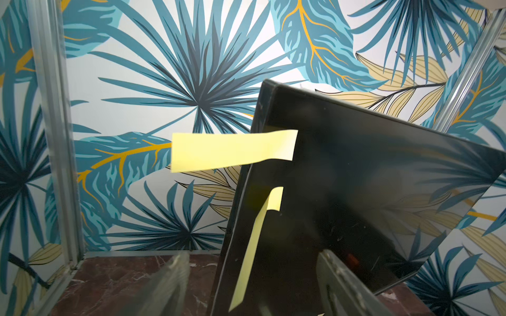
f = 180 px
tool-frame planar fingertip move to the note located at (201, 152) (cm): 2 to the left, 5 up
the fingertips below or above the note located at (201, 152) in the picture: below
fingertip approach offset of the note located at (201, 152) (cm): 1
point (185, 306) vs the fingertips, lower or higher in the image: lower
